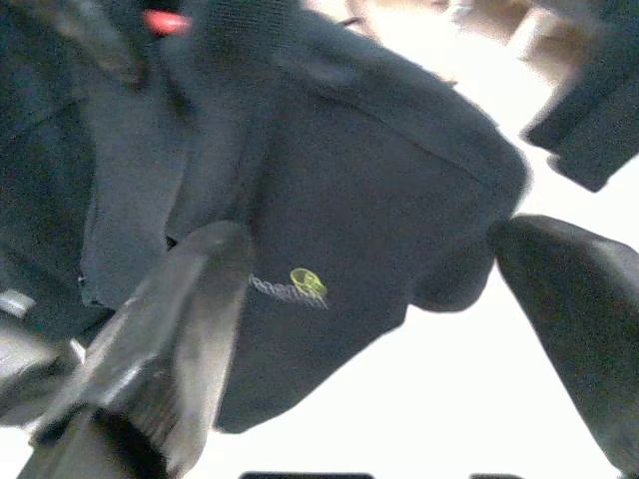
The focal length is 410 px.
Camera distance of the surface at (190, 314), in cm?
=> 6.1 cm.
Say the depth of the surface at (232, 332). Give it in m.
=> 0.083 m.
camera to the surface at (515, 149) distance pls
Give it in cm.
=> 15.2 cm.
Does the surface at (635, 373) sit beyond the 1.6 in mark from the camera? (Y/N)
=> Y.
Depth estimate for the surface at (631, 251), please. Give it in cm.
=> 7.0 cm.
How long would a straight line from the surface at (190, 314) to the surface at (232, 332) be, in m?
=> 0.023 m.
